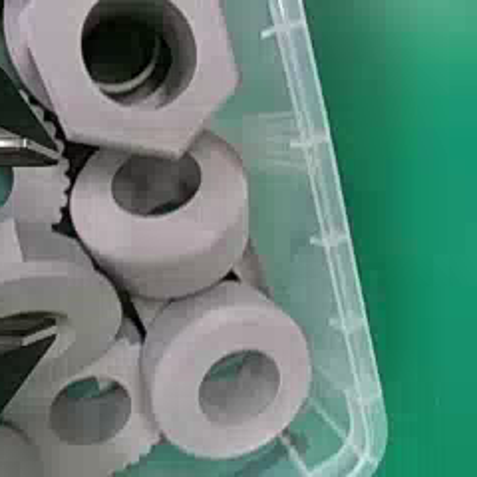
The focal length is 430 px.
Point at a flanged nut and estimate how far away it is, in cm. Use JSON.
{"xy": [140, 88], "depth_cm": 24.1}
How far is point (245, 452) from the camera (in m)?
0.26
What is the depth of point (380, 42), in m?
0.34
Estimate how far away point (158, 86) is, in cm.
24.3
